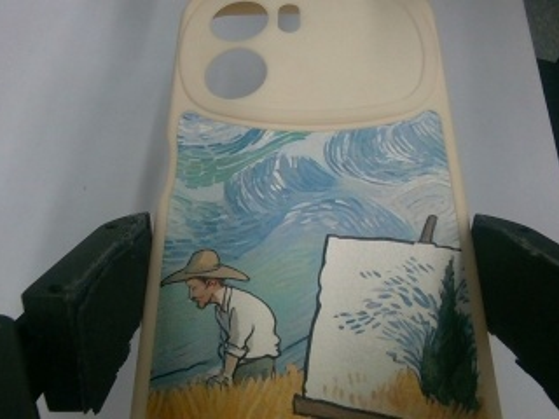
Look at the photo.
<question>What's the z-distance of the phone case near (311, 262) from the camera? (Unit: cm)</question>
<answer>8.4cm</answer>
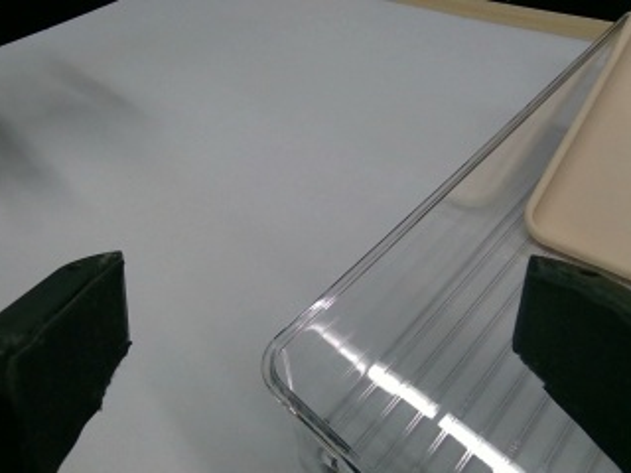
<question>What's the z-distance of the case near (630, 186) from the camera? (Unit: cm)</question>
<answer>22.1cm</answer>
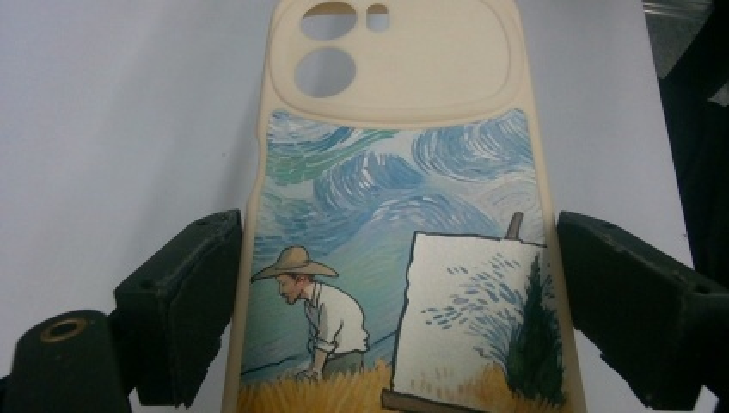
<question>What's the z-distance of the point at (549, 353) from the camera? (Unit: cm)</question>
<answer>7.7cm</answer>
